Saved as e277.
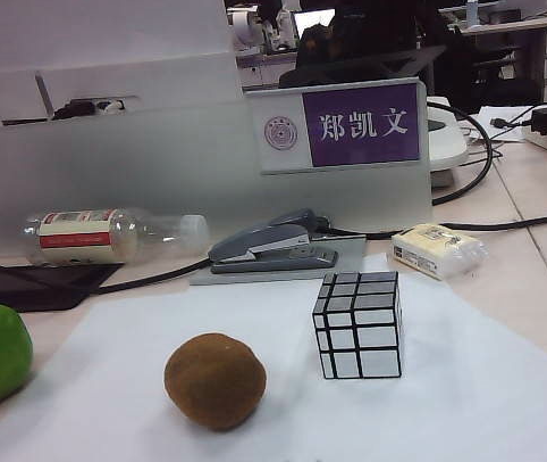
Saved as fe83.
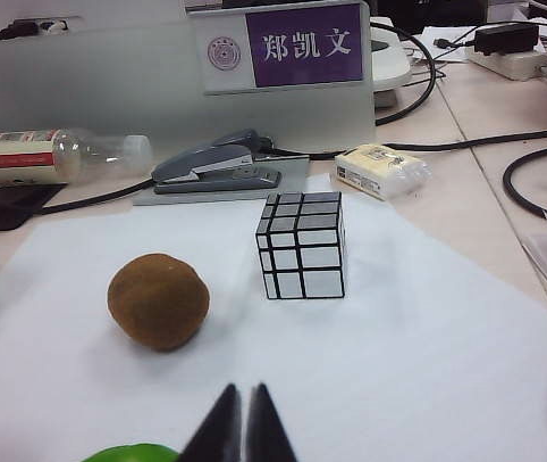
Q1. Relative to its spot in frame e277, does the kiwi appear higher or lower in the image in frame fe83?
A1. higher

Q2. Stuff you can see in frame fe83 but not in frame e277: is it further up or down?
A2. down

